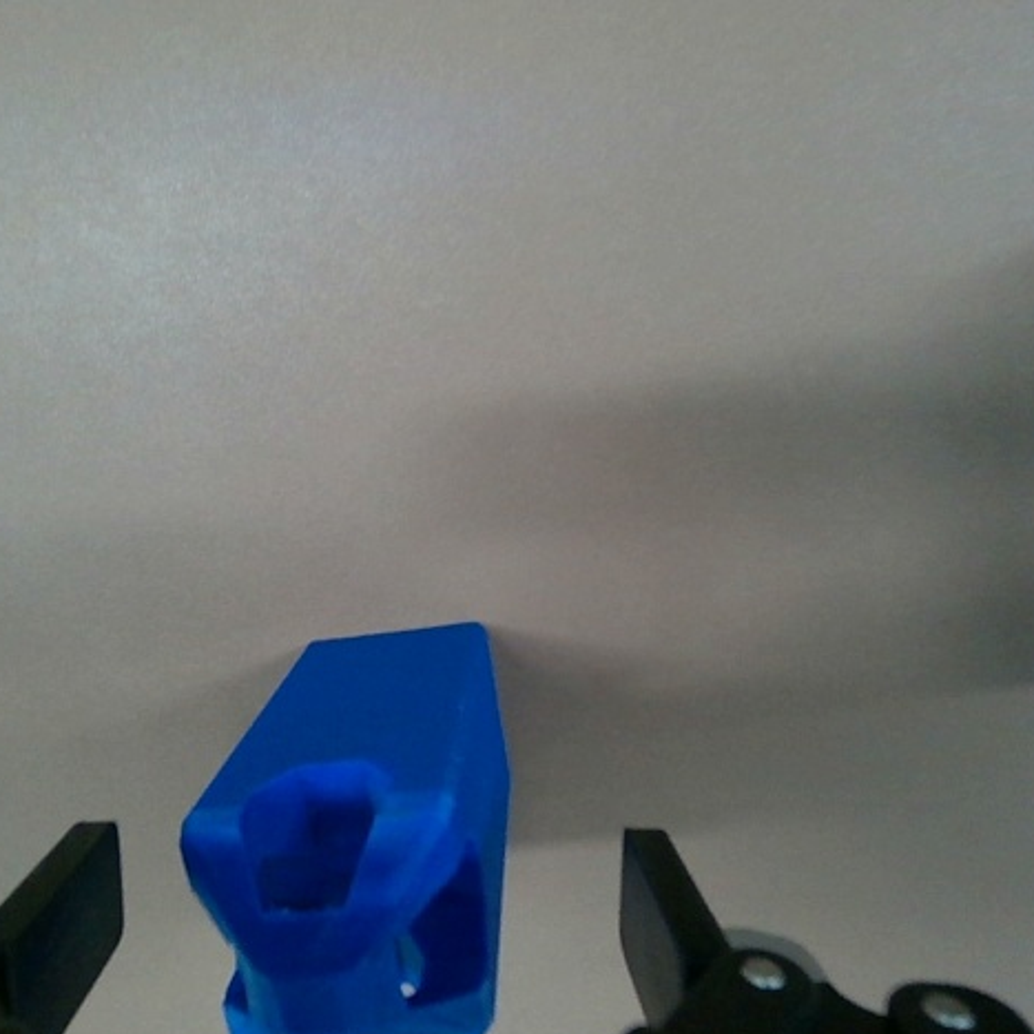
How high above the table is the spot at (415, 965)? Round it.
3 in

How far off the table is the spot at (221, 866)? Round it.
3 in

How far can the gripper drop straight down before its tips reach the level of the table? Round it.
2 in

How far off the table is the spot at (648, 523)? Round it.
0 in

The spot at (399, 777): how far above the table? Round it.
3 in

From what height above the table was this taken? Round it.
8 in

